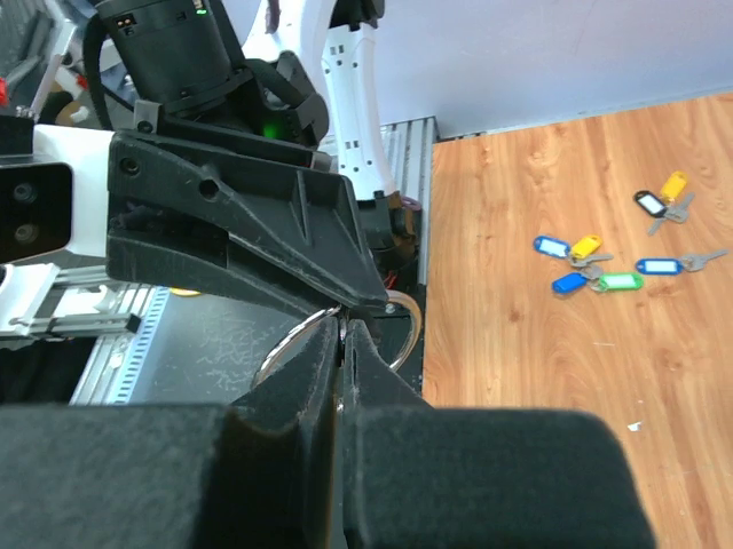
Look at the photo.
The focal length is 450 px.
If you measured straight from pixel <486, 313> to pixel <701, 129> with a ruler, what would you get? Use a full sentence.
Going straight from pixel <486, 313> to pixel <701, 129> covers 16.2 inches.
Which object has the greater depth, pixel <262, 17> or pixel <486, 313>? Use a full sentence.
Comparing pixel <262, 17> with pixel <486, 313>, the object at greater depth is pixel <486, 313>.
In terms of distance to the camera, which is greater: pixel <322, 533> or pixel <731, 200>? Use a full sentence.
Between pixel <731, 200> and pixel <322, 533>, the one that lies farther from the camera is pixel <731, 200>.
